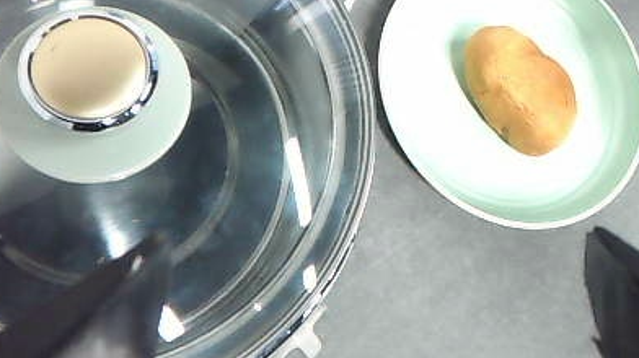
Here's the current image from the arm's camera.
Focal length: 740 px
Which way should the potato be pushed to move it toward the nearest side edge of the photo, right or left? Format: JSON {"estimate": "right"}
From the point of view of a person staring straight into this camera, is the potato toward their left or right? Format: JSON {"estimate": "left"}
